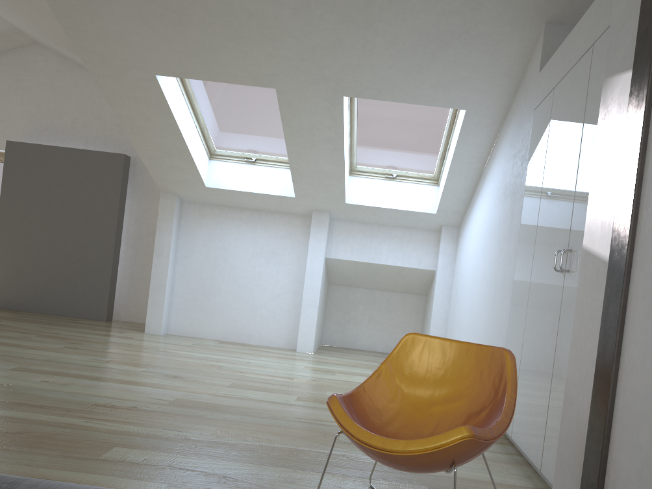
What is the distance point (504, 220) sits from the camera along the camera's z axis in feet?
14.6

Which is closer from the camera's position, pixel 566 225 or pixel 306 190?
pixel 566 225

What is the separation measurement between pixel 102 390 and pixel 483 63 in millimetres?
3619

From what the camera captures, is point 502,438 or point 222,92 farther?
point 222,92

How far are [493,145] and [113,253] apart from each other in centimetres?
518

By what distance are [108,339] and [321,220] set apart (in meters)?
2.70

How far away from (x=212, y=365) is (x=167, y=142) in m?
2.39

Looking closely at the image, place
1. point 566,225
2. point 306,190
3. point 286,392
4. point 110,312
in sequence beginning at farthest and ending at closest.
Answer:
point 110,312, point 306,190, point 286,392, point 566,225

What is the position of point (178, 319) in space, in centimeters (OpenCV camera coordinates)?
(-182, 93, 722)

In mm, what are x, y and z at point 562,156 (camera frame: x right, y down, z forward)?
(1312, -492, 3173)

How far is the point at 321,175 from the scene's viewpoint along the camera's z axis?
6.27m

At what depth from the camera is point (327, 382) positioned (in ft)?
16.6

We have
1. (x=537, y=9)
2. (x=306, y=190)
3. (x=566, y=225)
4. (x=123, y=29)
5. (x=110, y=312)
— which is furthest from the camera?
(x=110, y=312)

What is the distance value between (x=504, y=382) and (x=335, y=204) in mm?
4730

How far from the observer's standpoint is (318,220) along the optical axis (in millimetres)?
6974

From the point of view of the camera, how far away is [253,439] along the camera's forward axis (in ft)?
10.1

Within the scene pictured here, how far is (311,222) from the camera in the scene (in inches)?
281

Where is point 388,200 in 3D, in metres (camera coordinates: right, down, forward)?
(0.73, -0.51, 6.69)

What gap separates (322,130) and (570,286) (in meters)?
3.33

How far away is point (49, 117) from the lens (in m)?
8.44

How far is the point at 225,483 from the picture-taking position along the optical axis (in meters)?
2.41

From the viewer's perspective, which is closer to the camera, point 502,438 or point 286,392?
point 502,438

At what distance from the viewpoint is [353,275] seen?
24.6 feet
